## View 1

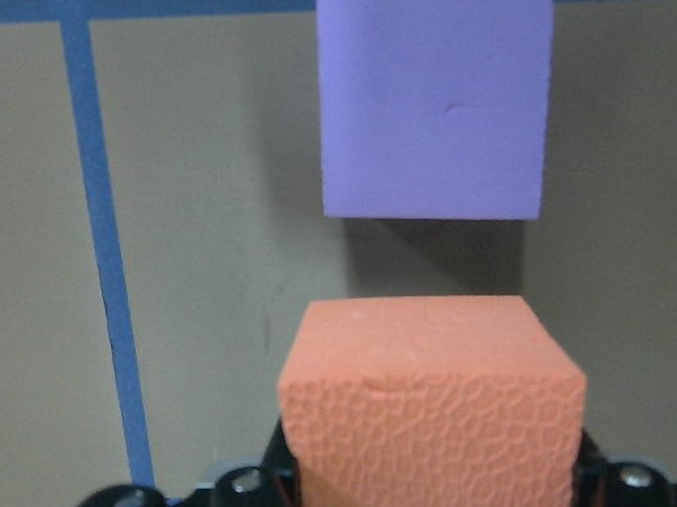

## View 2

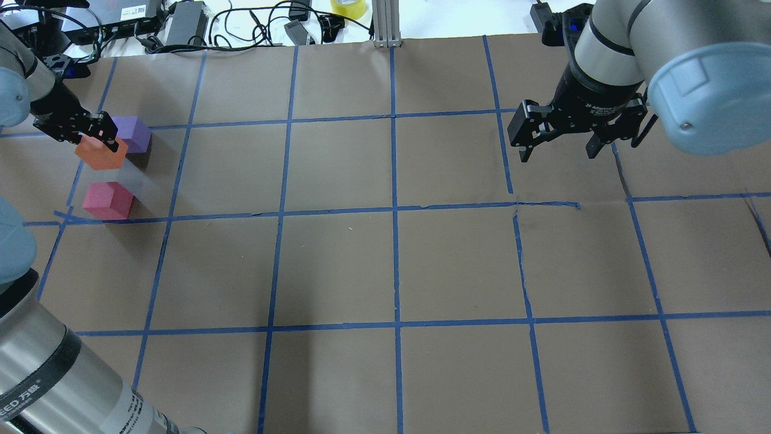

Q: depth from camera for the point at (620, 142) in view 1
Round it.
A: Around 21cm.
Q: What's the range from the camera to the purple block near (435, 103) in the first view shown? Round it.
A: Around 15cm.
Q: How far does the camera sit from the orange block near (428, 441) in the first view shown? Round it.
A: Around 12cm.
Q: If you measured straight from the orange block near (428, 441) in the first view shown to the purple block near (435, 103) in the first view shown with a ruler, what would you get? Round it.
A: Around 8cm.
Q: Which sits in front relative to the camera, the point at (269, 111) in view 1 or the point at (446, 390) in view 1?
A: The point at (446, 390) in view 1.
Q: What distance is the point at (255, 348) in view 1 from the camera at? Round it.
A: Around 23cm.
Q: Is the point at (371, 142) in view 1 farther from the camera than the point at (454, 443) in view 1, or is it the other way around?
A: The point at (371, 142) in view 1.
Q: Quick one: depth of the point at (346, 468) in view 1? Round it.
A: Around 12cm.
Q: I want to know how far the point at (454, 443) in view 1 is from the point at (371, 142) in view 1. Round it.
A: Around 8cm.
